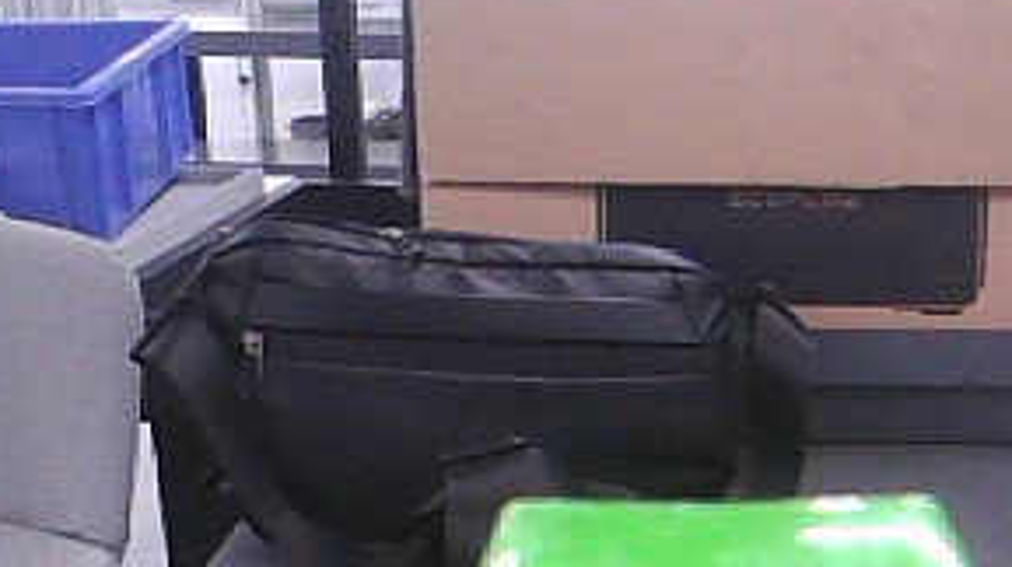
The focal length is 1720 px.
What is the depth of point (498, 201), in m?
1.034
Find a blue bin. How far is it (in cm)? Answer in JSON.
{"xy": [57, 124], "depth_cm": 154.6}
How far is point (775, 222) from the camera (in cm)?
103.6
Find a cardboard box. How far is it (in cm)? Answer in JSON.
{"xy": [922, 141], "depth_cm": 101.9}
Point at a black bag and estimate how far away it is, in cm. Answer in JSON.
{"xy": [383, 383], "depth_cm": 90.3}
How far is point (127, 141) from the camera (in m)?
1.674
